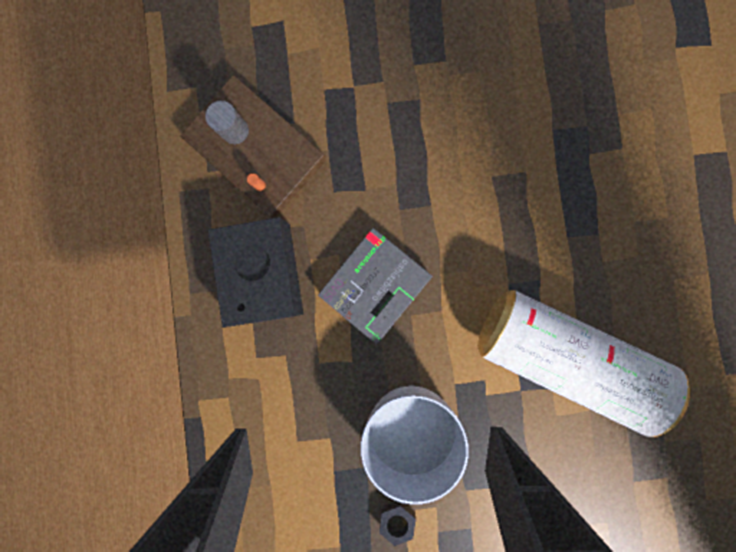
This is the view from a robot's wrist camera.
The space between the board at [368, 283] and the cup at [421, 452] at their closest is 1.5 inches.
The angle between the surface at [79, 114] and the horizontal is 0 degrees.
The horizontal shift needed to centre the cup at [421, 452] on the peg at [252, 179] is 8.7 inches.
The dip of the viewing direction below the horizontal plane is 86 degrees.
